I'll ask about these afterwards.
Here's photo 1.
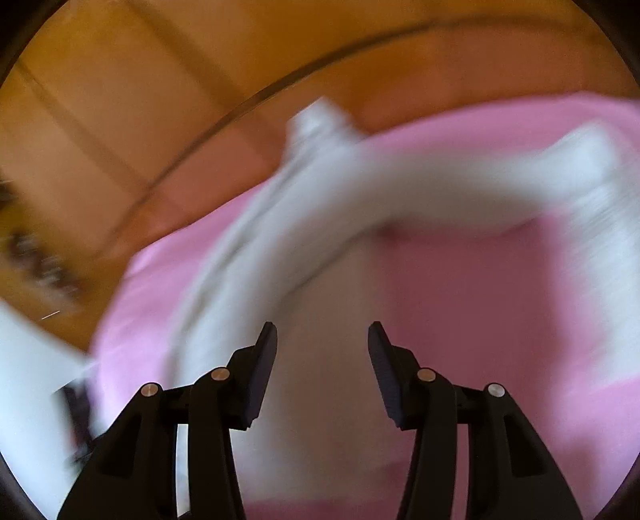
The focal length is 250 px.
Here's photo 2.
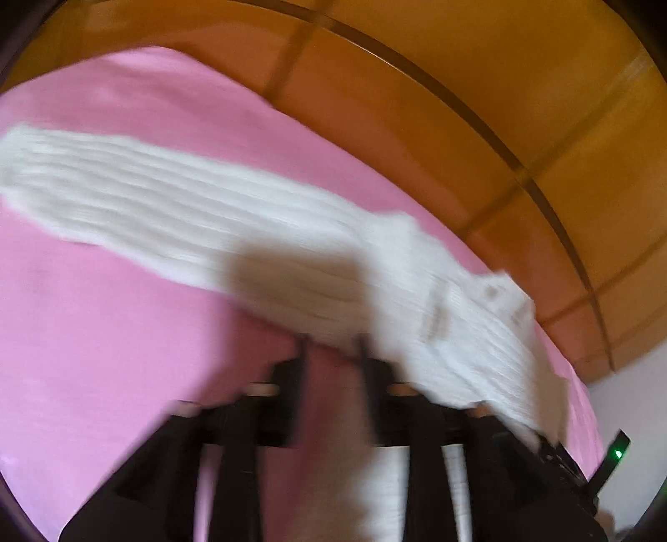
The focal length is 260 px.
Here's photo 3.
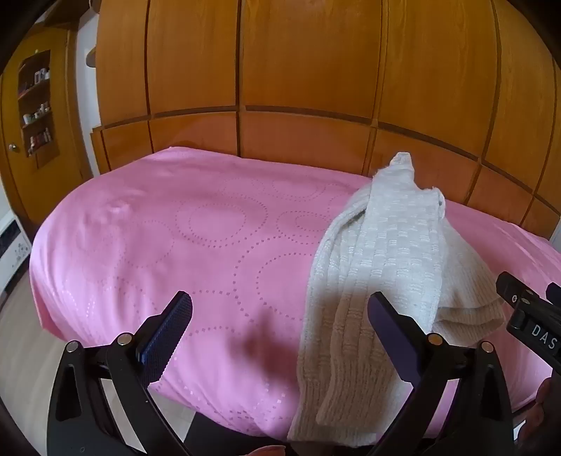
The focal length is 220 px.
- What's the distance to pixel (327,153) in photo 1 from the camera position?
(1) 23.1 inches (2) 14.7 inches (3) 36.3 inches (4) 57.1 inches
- 2
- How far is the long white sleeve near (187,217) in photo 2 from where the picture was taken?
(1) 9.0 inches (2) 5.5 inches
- 2
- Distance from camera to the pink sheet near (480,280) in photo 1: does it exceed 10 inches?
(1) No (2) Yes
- 1
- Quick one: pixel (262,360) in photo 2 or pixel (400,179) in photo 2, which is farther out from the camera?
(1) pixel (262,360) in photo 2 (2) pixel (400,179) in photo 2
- 2
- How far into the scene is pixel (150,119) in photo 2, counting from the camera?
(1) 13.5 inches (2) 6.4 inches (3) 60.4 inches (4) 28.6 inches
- 2
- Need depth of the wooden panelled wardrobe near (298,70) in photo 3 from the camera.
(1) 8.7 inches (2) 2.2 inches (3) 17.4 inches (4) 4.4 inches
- 3
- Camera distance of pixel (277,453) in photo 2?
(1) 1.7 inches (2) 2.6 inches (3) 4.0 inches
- 3
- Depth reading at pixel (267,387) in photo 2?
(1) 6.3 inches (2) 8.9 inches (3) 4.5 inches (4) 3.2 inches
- 4
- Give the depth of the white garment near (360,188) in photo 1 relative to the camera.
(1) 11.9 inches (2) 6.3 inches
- 1
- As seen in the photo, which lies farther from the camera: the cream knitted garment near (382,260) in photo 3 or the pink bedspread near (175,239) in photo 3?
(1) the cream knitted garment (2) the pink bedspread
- 2
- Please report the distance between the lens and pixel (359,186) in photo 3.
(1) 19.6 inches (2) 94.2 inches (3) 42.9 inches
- 1
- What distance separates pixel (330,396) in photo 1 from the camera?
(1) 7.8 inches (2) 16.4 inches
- 1
